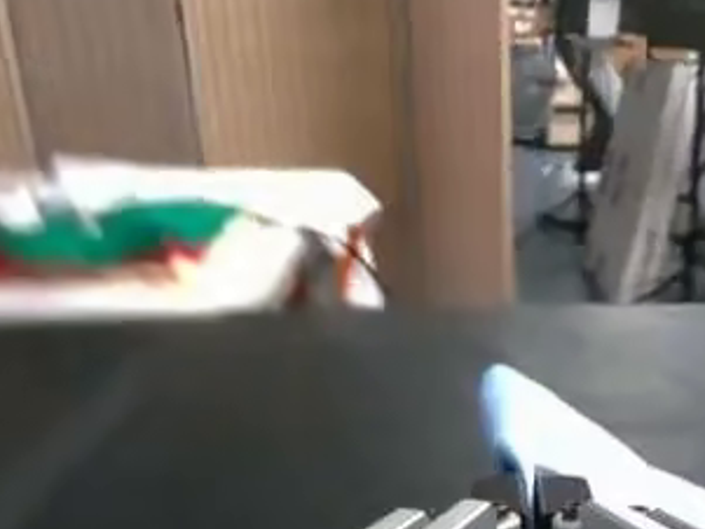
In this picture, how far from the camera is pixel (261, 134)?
1.81m
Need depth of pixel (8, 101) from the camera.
2.03m
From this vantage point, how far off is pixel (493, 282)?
1.58m
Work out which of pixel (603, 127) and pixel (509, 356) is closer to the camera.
Pixel (509, 356)
